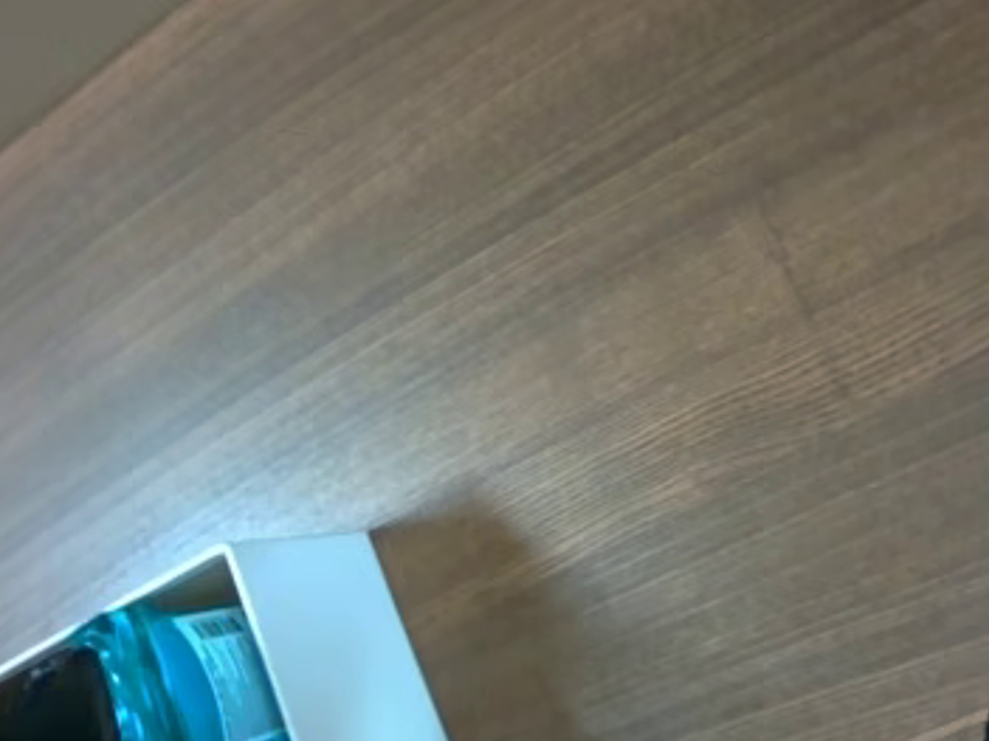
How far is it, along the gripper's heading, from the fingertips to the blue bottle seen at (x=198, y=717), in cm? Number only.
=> 18
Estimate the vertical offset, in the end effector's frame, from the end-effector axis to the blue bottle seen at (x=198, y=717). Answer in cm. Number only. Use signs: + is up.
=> -19
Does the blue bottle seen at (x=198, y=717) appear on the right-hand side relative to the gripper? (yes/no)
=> no
